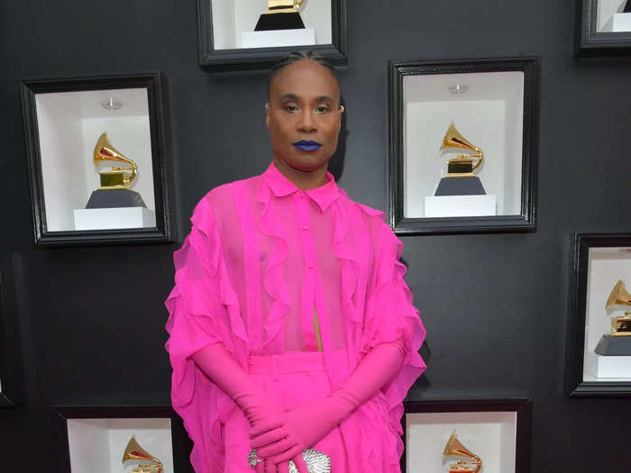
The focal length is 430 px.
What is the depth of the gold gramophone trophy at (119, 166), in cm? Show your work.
Edge pixels: (104, 132), (104, 208)
True size ≈ 23.6 cm
Apparent size = 208 − 132 = 76 px
Depth = focal length × true size / apparent size = 430 × 23.6 / 76 = 133.5 cm
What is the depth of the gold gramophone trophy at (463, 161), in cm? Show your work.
Edge pixels: (452, 122), (452, 196)
True size ≈ 22.5 cm
Apparent size = 196 − 122 = 74 px
Depth = focal length × true size / apparent size = 430 × 22.5 / 74 = 130.7 cm
